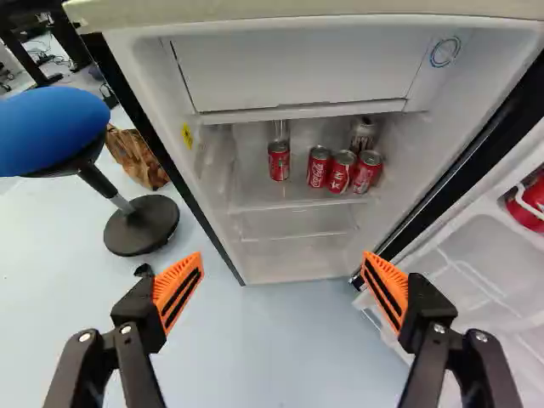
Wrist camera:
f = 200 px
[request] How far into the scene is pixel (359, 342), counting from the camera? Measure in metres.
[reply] 0.673 metres
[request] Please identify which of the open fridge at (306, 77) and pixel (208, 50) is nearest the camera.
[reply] Pixel (208, 50)
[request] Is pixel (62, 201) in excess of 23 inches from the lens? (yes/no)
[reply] Yes
